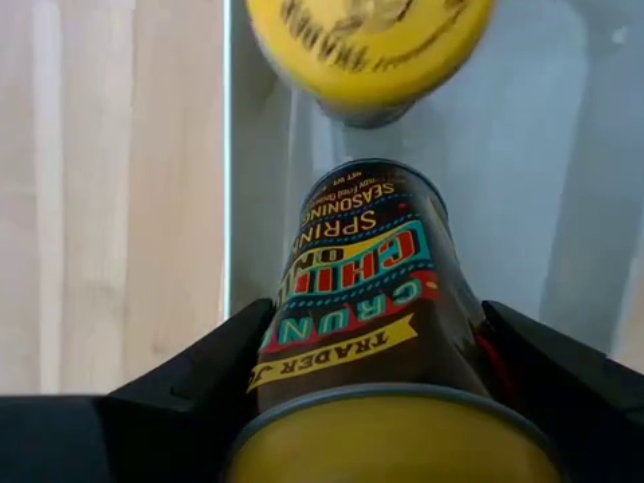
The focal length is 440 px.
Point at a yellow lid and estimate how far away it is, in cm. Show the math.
Location: (369, 52)
Edge pixels: (266, 52), (470, 52)
Span in the image = 470 − 266 = 204 px
Real span ≈ 3.9 cm
Depth = focal length × real span / span in the image = 440 × 3.9 / 204 = 8.4 cm
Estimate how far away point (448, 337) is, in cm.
6.6
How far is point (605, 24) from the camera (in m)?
0.178
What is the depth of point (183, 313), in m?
0.219
